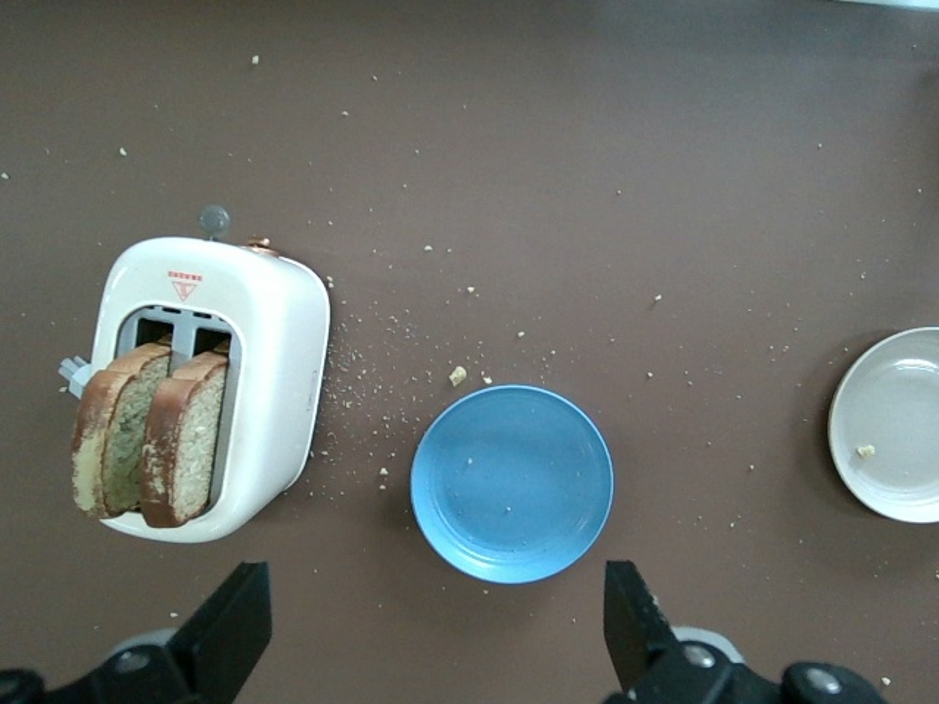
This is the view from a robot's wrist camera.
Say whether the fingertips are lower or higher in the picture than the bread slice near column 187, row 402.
In the picture, the fingertips appear lower than the bread slice near column 187, row 402.
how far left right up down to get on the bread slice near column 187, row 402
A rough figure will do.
Slide 166 millimeters to the left and 19 millimeters up.
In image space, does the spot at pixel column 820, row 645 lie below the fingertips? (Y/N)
Y.
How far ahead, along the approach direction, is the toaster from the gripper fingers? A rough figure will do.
Still 240 millimeters.
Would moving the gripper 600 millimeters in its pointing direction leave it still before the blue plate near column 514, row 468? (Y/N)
N.
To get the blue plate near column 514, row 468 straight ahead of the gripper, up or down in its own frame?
In the gripper frame, the vertical direction toward the blue plate near column 514, row 468 is down.
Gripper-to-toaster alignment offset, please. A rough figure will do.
Adjust 175 millimeters to the left and 88 millimeters up.
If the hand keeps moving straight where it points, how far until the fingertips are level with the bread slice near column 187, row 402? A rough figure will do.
Something like 185 millimeters.
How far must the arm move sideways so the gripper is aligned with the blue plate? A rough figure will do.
I'd say 49 millimeters to the right.
